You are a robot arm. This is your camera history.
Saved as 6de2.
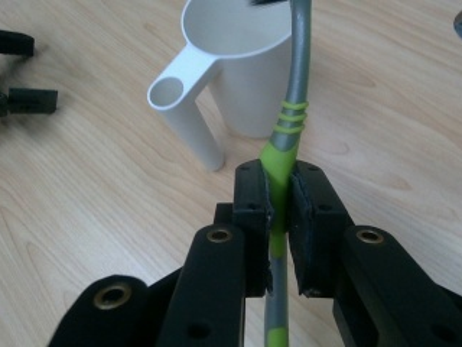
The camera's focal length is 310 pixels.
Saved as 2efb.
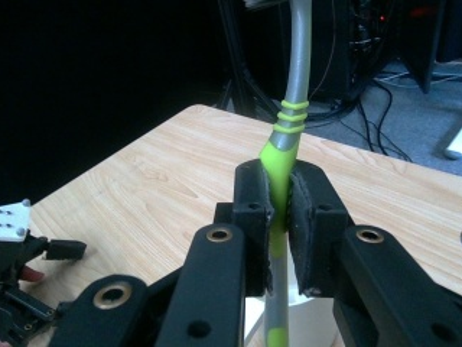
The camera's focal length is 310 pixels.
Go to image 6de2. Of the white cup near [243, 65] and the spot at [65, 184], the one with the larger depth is the spot at [65, 184].
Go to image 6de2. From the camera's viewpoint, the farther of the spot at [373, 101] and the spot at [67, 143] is the spot at [67, 143].
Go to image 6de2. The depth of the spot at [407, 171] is 223mm.
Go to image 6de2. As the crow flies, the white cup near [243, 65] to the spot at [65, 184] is 200mm.
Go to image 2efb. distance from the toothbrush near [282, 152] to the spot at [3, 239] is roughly 277mm
